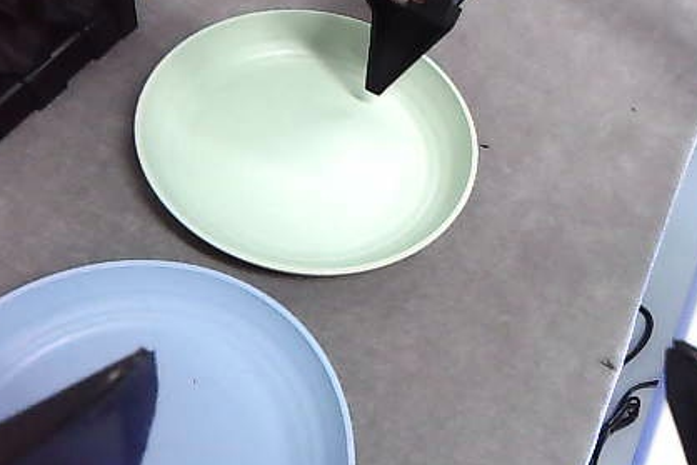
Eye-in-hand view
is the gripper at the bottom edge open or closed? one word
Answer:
Open
Am I, at my fingertips, closer than 10 cm to the blue plate @ (202, 435)?
Answer:
yes
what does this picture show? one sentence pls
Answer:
A pale green plate and a light blue plate sit on a grey surface, with dark gripper parts at the edges of the view and some black cable off to the right.
Does the green plate @ (285, 150) appear on the left or right relative to the tool tip?
Answer:
left
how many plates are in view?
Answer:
Two plates
The green plate @ (285, 150): still ahead of the fingertips after they advance 17 cm in the direction they face?
Answer:
yes
